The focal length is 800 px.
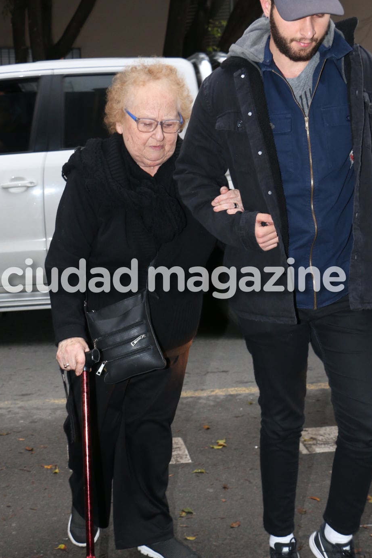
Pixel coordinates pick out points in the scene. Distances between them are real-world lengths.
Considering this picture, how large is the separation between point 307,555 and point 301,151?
1661mm

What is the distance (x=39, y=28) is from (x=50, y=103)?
5.34 m

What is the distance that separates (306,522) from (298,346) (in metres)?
1.13

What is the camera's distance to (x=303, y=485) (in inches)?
153

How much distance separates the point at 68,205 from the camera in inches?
112

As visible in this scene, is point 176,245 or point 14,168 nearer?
point 176,245

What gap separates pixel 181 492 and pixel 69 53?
12.1m

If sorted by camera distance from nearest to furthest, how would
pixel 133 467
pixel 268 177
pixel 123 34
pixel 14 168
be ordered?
pixel 268 177 → pixel 133 467 → pixel 14 168 → pixel 123 34

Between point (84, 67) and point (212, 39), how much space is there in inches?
380

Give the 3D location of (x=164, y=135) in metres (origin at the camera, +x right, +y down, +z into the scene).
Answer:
(-0.08, -0.50, 2.83)

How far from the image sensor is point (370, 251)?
2671mm

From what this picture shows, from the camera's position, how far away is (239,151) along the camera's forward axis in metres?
2.70

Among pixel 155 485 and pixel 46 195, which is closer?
pixel 155 485

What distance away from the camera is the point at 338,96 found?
2.68 m

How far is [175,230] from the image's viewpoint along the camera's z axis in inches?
113

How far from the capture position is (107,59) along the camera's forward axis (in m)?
6.11

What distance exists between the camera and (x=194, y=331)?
3139mm

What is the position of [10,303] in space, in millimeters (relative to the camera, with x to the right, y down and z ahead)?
(-1311, 181, 5969)

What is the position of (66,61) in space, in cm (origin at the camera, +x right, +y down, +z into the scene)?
(-89, -161, 603)

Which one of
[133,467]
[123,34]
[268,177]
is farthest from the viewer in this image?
[123,34]

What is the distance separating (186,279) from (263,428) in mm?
617

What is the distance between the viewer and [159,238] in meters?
2.89

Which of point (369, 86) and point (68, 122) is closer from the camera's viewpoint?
point (369, 86)
